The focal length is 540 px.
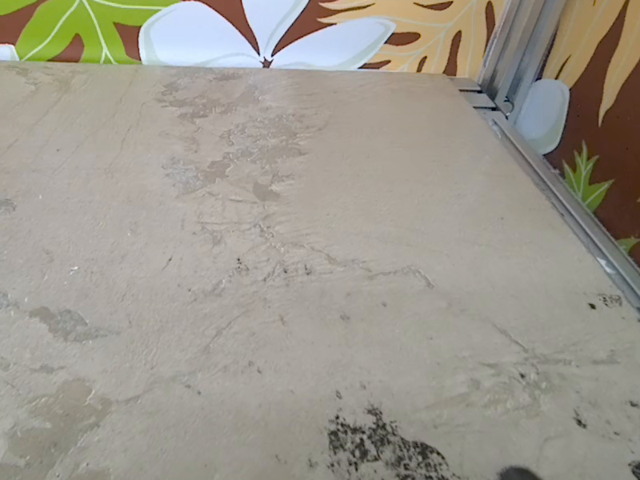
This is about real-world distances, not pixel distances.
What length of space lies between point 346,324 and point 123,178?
0.16 metres

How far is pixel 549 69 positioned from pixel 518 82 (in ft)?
0.08

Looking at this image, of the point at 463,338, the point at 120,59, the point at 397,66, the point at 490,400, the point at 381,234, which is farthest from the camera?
the point at 397,66

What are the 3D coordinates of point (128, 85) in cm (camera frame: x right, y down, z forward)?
(-15.0, -11.3, 39.6)

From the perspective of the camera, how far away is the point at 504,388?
0.863 feet

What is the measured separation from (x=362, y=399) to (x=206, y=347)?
71 mm

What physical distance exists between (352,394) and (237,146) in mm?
184

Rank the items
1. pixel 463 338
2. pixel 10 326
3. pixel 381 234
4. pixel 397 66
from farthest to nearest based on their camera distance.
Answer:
pixel 397 66 > pixel 381 234 > pixel 463 338 > pixel 10 326

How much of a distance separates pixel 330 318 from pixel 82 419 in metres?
0.12

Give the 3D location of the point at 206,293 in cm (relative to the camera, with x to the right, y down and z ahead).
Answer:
(-5.8, 2.5, 26.6)

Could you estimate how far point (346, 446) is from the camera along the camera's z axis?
0.741 feet

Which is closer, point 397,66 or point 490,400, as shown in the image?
point 490,400

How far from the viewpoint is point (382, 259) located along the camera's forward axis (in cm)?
30.7

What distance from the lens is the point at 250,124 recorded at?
1.257ft

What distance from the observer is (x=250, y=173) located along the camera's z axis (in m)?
0.34

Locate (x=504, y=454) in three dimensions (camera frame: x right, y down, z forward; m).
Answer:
(0.070, 0.079, 0.240)

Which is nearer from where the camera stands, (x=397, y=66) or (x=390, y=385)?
(x=390, y=385)

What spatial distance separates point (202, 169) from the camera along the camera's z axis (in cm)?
33.6

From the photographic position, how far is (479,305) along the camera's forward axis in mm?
297

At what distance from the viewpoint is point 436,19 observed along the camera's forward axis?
0.50 metres

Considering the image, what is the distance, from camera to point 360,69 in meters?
0.51

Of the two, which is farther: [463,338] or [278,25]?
[278,25]

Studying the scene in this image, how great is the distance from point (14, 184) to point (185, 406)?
0.566 feet
